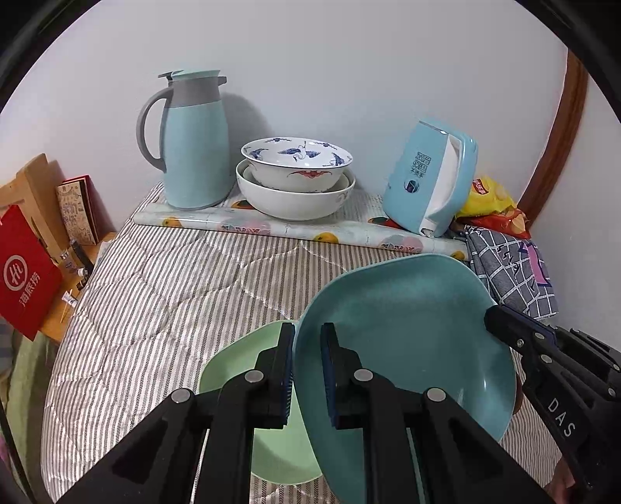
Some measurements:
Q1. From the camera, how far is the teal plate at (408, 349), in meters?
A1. Close to 0.138 metres.

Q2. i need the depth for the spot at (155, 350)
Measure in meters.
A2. I'd estimate 0.218 metres.

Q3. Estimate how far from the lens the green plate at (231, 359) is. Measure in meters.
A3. Around 0.201 metres.

